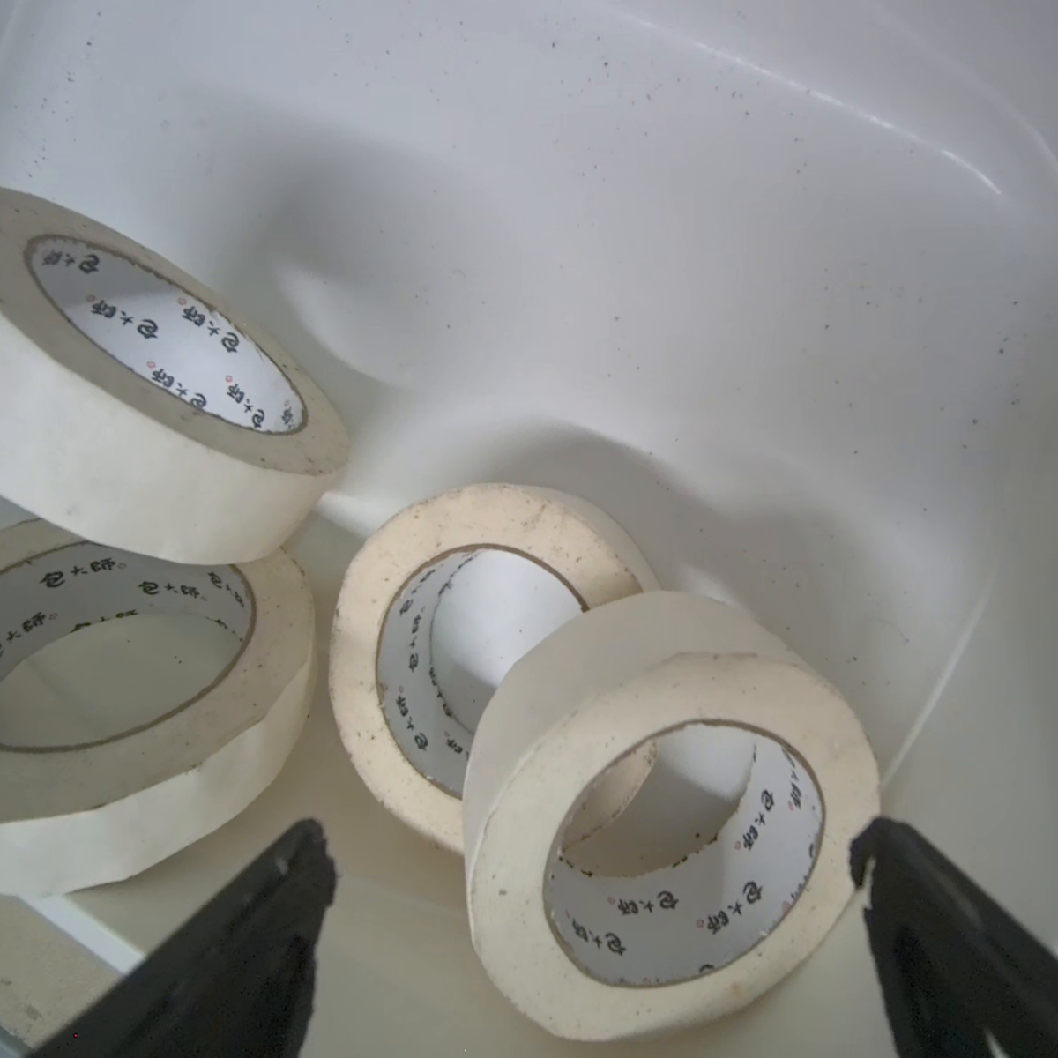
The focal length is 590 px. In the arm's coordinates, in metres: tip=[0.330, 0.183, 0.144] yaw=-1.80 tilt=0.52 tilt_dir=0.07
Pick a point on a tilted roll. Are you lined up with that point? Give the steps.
Tilted roll: at (670, 823)
Spot straight below the gripper: (638, 754)
Offset right in the image ≈ 0.004 m
Offset up in the image ≈ -0.048 m
Image right, in the arm's axes = (cos(yaw), sin(yaw)) = (cos(-1.80), sin(-1.80)) = (-0.227, -0.974)
Image up, in the arm's axes = (-sin(yaw), cos(yaw)) = (0.974, -0.227)
Move = offset right * image right + offset up * image up = 0.004 * (-0.227, -0.974) + (-0.048) * (0.974, -0.227) = (-0.048, 0.007) m
Goal = tip + move = (0.330, 0.183) + (-0.048, 0.007) = (0.282, 0.190) m
Distance to move = sqrt((-0.048)^2 + 0.007^2) = 0.049 m
Lined up (within 0.02 m)? 0.049 >= 0.02, so no
